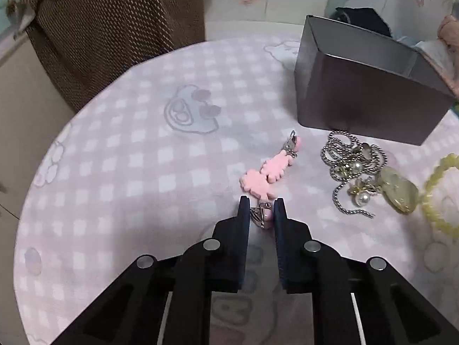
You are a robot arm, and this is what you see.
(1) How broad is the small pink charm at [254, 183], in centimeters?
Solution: My estimate is 1.5 centimeters.
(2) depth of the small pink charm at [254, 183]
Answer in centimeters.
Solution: Roughly 13.8 centimeters from the viewpoint.
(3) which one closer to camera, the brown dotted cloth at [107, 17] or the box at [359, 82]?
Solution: The nearer one is the box.
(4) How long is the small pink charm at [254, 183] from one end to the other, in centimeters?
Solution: My estimate is 2.2 centimeters.
